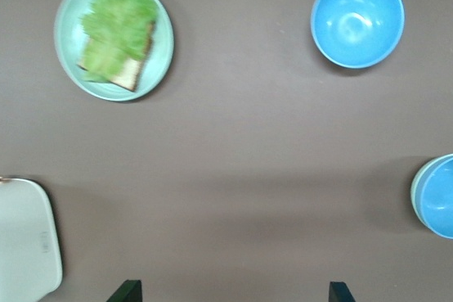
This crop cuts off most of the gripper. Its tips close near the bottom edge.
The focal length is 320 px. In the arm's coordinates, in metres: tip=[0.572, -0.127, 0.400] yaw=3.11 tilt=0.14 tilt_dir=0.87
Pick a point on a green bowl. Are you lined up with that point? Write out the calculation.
Green bowl: at (414, 196)
Going straight down, the gripper lands at: (270, 159)
Offset right in the image ≈ 0.234 m
Offset up in the image ≈ -0.055 m
Image right, in the arm's axes = (cos(yaw), sin(yaw)) = (cos(3.11), sin(3.11)) = (-1.000, 0.032)
Image up, in the arm's axes = (-sin(yaw), cos(yaw)) = (-0.032, -1.000)
Move = offset right * image right + offset up * image up = 0.234 * (-1.000, 0.032) + (-0.055) * (-0.032, -1.000) = (-0.232, 0.062) m
New position = tip + move = (0.572, -0.127) + (-0.232, 0.062) = (0.340, -0.065) m
Distance to move = sqrt((-0.232)^2 + 0.062^2) = 0.240 m
Lined up (within 0.02 m)? 0.240 >= 0.02, so no
